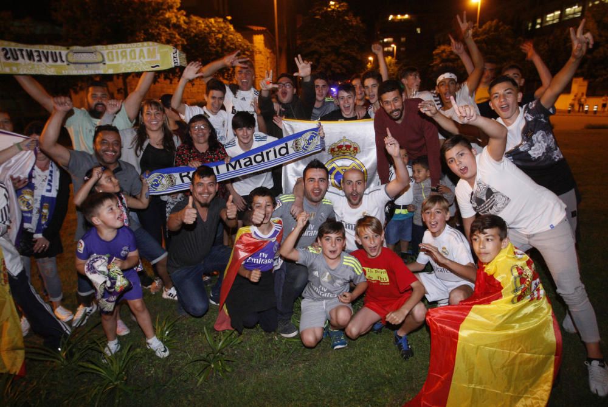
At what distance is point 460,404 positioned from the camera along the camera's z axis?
2848 millimetres

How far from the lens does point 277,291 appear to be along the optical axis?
4.42m

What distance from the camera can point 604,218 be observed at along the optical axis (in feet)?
23.2

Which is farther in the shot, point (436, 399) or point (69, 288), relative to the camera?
point (69, 288)

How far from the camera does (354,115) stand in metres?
5.91

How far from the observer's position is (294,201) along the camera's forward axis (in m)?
4.64

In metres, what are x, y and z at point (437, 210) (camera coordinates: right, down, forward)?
(1.47, 0.08, 4.02)

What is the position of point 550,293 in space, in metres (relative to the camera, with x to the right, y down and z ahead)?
(3.17, 1.16, 4.68)

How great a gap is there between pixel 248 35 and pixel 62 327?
103ft

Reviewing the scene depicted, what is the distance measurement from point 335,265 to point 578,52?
336cm

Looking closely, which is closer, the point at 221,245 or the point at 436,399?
the point at 436,399

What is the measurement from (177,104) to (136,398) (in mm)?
3987

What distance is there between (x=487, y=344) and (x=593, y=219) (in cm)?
598

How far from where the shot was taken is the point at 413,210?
5488 millimetres

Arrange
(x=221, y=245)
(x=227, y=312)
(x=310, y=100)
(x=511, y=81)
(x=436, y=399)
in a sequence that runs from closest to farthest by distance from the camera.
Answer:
1. (x=436, y=399)
2. (x=511, y=81)
3. (x=227, y=312)
4. (x=221, y=245)
5. (x=310, y=100)

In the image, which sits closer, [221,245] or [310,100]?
[221,245]

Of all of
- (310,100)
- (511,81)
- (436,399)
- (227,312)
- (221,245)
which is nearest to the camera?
(436,399)

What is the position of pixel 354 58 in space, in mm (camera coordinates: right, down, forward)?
(4963, -14379, 36031)

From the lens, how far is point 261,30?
104ft

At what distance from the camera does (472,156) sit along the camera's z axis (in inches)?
138

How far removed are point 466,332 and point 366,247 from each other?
4.37 ft

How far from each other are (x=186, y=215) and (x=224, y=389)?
6.07 feet

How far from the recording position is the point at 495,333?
283cm
